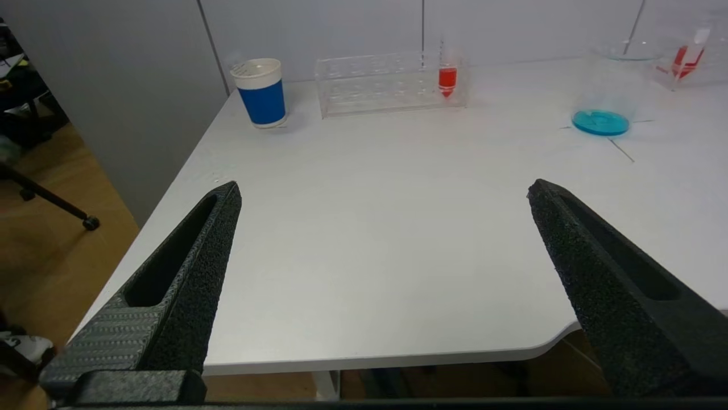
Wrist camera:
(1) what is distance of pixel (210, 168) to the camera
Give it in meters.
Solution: ~0.533 m
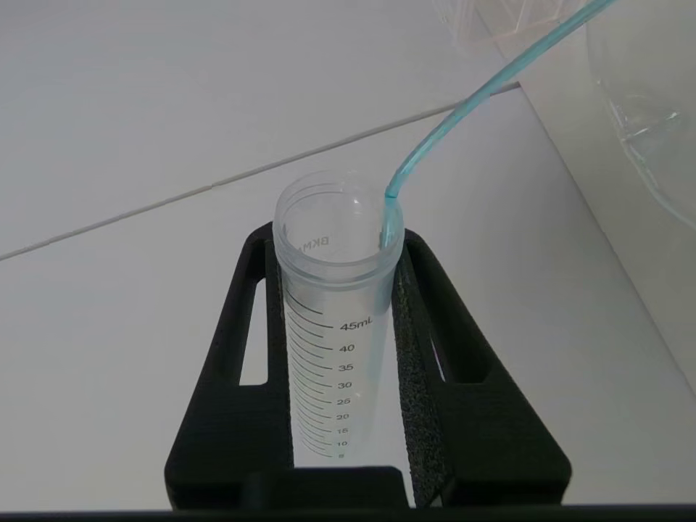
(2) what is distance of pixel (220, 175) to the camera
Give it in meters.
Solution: ~0.418 m
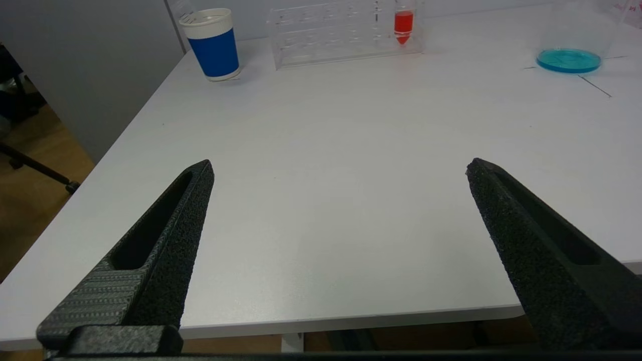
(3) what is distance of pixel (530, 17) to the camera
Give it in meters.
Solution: ~0.575 m
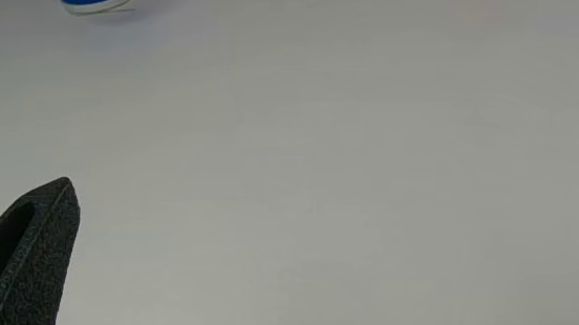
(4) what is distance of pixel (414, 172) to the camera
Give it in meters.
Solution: ~0.334 m
